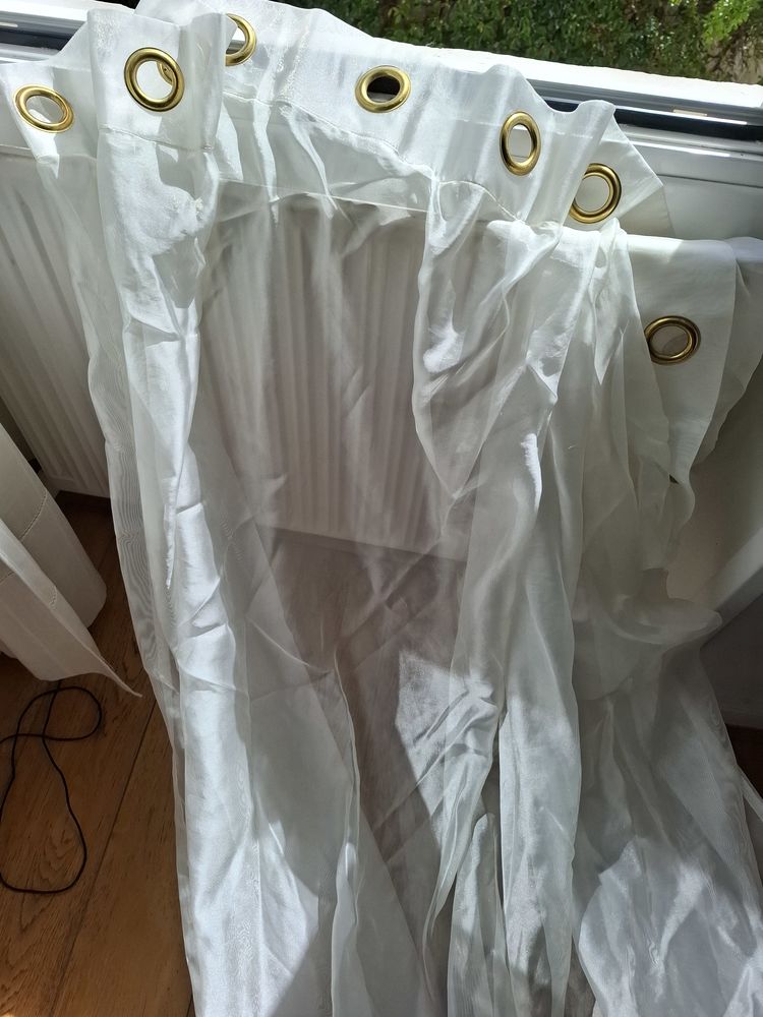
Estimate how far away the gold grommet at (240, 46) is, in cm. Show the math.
Opposite edges: (235, 14), (231, 66)
True size ≈ 6.0 cm
Apparent size = √((235 - 231)² + (66 - 14)²) = 52 px
Focal length ≈ 680 px
Distance = focal length × true size / apparent size = 680 × 6.0 / 52 = 78.5 cm
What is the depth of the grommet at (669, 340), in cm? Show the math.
Opposite edges: (645, 339), (701, 339)
True size ≈ 6.4 cm
Apparent size = 701 - 645 = 56 px
Distance = focal length × true size / apparent size = 680 × 6.4 / 56 = 77.7 cm
